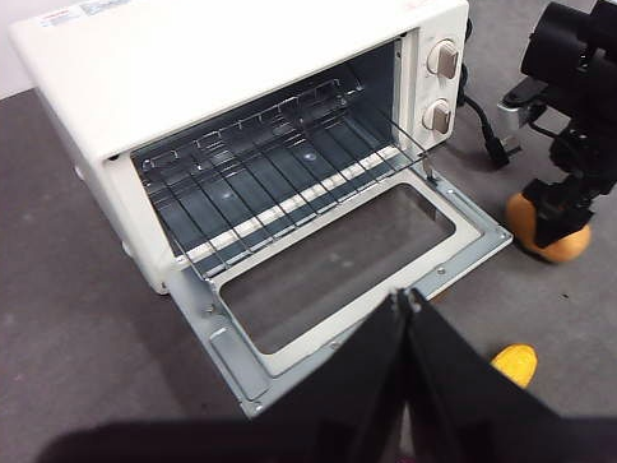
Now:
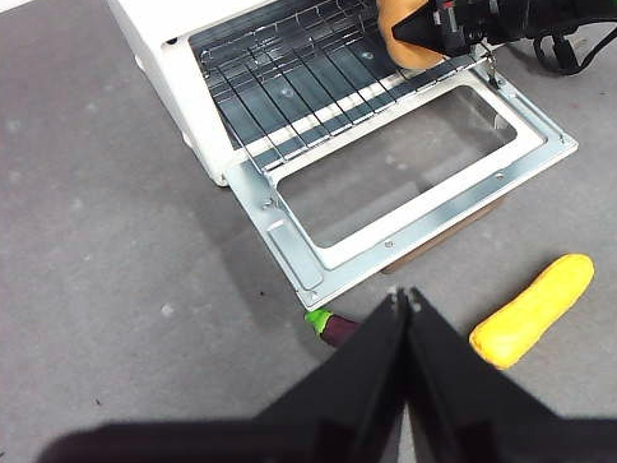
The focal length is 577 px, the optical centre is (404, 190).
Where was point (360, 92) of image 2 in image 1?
[302, 193]
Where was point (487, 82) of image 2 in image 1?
[425, 179]
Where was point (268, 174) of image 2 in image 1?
[210, 280]
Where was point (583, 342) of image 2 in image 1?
hidden
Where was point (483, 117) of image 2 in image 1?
[424, 213]
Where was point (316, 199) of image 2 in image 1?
[260, 302]
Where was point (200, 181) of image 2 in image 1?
[140, 291]
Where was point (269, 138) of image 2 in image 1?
[211, 243]
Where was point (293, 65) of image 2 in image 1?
[235, 169]
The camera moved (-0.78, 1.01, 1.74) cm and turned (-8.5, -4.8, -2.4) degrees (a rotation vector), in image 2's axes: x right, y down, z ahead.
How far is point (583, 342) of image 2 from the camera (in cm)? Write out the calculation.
Match in image 1: hidden, so can't triangulate
Depth by eye ≈ 47.8 cm
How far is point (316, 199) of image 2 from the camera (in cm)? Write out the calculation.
Match in image 1: (260, 302)
Lens distortion: small
Corrected for the turn = (260, 302) rotated by (8.5, 4.8, 2.4) degrees = (310, 209)
Disparity in y = 209 - 199 = 10 px
Pixels from centre = 209 - 190 = 19 px
Depth = (focal length · move down - pixels from centre · move ahead) / disparity = (577 · 1.01 - 19 · 1.74) / 10 = (582.77 - 33.06) / 10 = 549.71 / 10 = 55.0 cm
